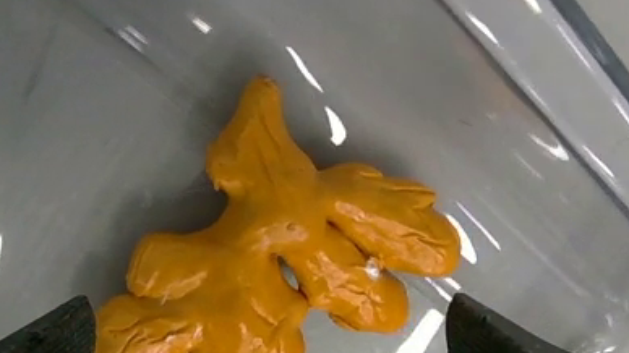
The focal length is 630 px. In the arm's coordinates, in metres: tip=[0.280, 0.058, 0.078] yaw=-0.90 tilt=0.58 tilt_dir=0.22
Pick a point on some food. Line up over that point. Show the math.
Food: pixel (200, 348)
Going straight down, the gripper lands at: (221, 225)
Offset right in the picture ≈ -0.010 m
Offset up in the picture ≈ -0.040 m
Picture right, in the arm's axes = (cos(yaw), sin(yaw)) = (cos(-0.90), sin(-0.90)) = (0.622, -0.783)
Picture up, in the arm's axes = (-sin(yaw), cos(yaw)) = (0.783, 0.622)
Move = offset right × picture right + offset up × picture up = -0.010 × (0.622, -0.783) + (-0.040) × (0.783, 0.622) = (-0.038, -0.017) m
Goal = tip + move = (0.280, 0.058) + (-0.038, -0.017) = (0.242, 0.041) m
Distance to move = √((-0.038)² + (-0.017)²) = 0.042 m
Already lined up (within 0.02 m)? 0.042 ≥ 0.02, so no
